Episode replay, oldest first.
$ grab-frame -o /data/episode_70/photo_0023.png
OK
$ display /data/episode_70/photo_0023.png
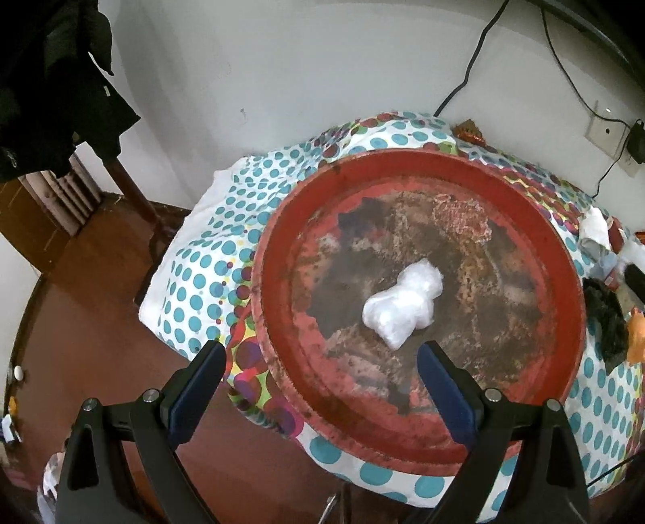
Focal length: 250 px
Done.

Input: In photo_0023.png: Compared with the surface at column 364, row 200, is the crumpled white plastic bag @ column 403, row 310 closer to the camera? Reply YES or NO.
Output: YES.
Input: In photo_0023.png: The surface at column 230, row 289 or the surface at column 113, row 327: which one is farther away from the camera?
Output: surface at column 113, row 327
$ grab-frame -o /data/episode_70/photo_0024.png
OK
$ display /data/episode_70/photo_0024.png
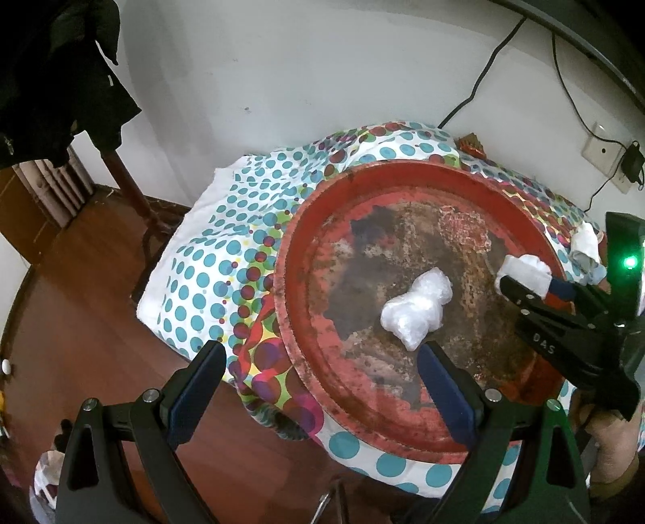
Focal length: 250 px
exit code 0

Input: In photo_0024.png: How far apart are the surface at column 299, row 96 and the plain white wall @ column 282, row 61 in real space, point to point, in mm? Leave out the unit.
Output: 92
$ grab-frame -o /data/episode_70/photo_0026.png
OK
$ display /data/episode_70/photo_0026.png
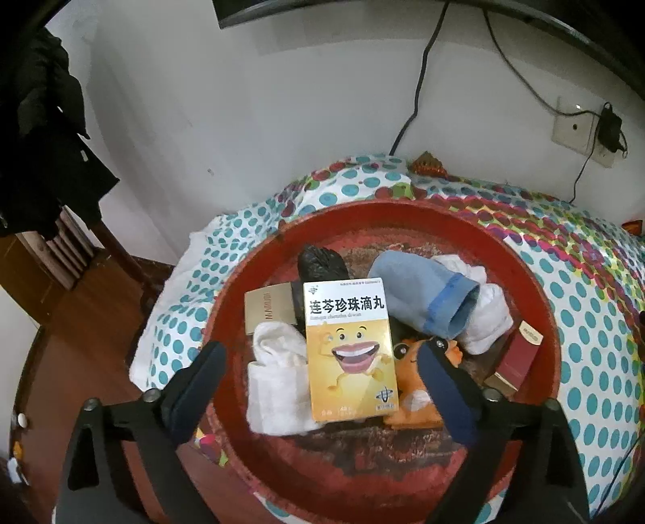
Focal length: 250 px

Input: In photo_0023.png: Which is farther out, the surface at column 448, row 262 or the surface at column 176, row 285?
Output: surface at column 176, row 285
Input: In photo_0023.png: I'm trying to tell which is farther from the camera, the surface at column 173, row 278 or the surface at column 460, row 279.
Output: surface at column 173, row 278
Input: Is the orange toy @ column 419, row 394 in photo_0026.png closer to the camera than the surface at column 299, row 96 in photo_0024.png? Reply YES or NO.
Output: YES.
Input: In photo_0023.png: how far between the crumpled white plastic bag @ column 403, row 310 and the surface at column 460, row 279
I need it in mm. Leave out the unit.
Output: 93
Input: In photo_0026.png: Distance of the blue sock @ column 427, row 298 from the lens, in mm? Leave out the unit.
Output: 170
